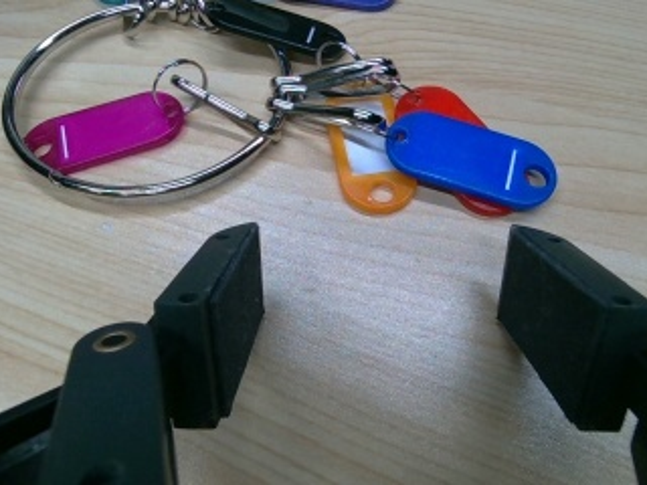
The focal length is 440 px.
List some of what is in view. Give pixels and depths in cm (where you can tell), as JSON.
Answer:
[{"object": "big steel ring", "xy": [136, 112]}, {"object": "pink tag", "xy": [108, 132], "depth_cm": 13.3}]

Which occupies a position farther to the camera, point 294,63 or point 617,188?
point 294,63

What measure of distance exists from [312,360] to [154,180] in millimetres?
70

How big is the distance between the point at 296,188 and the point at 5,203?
0.082 m

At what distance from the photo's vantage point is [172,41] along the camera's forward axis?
0.521ft

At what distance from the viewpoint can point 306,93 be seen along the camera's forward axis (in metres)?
0.135

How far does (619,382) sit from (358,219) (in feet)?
0.235

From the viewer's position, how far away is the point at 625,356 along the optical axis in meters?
0.063

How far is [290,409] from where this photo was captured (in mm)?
98

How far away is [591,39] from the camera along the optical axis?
6.00 inches

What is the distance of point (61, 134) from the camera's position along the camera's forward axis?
0.439ft

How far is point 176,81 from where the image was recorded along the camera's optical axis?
5.55 inches

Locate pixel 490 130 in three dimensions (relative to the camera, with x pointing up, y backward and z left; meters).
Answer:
(0.032, -0.123, -0.048)

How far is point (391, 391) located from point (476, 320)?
2.7cm

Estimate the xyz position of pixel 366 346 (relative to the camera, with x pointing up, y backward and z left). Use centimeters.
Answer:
(-2.5, -10.4, -1.0)

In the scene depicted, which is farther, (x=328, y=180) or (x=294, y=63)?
(x=294, y=63)

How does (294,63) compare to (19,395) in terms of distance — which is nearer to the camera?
(19,395)

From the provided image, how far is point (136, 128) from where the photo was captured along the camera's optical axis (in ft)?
0.439
